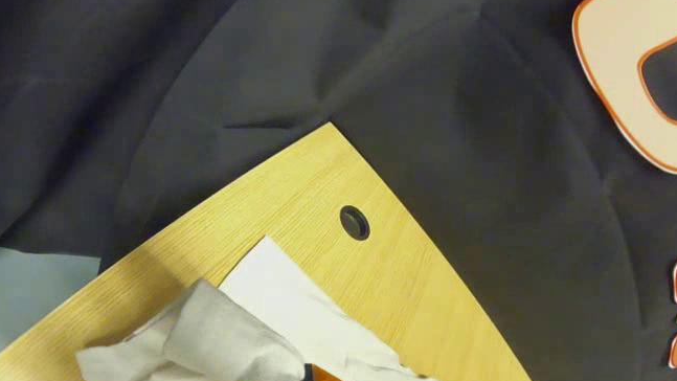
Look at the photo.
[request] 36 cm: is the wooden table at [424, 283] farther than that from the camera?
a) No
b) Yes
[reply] b
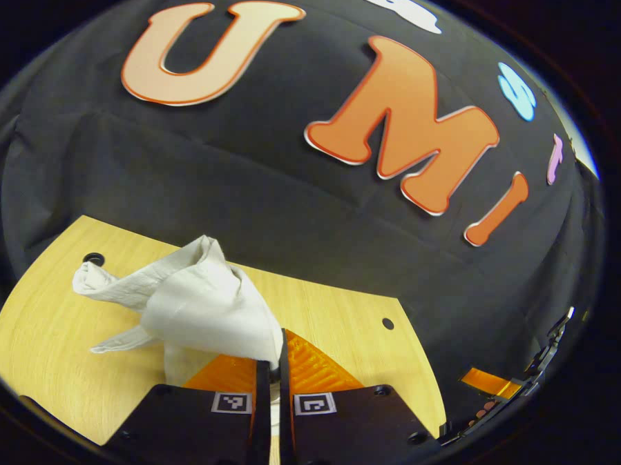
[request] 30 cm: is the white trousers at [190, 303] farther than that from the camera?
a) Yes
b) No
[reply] b
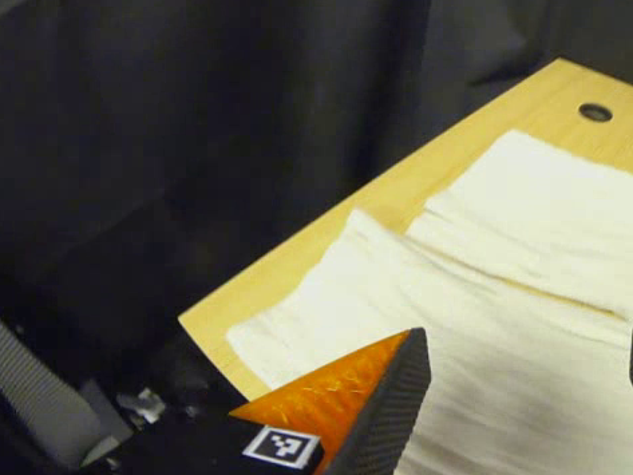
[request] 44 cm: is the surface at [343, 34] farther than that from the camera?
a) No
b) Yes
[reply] b
